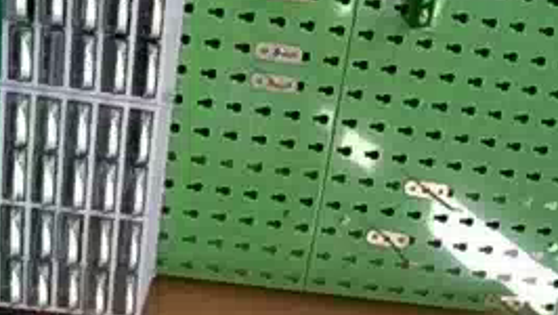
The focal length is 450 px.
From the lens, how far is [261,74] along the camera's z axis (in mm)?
763

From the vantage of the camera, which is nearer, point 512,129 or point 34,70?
point 34,70

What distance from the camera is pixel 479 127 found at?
2.684ft

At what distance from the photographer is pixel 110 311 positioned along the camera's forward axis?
2.179 feet

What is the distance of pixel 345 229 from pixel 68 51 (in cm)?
55.3

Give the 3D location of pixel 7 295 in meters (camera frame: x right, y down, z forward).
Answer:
(-0.409, 0.208, 0.656)

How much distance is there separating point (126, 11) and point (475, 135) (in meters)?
0.615

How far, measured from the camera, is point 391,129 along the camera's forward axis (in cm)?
80.5

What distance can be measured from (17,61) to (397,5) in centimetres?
58.9

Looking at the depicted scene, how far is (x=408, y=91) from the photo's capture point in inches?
31.18

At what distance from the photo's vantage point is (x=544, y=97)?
2.677ft

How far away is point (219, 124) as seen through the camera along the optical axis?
777 millimetres

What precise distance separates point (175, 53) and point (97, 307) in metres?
0.404

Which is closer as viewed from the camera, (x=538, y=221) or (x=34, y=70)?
(x=34, y=70)

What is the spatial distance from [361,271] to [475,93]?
37.8 centimetres

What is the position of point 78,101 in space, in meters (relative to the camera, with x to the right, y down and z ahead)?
(-0.274, -0.076, 0.597)

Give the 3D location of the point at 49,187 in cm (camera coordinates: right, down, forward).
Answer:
(-32.5, 4.3, 61.7)

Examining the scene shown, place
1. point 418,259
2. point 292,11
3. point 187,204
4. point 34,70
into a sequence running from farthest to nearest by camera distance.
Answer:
point 418,259
point 187,204
point 292,11
point 34,70

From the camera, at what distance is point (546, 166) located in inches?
33.38

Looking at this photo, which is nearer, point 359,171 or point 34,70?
point 34,70

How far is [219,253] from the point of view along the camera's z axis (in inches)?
32.82

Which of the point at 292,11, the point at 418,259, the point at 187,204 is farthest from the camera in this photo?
the point at 418,259

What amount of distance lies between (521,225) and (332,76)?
1.504 feet
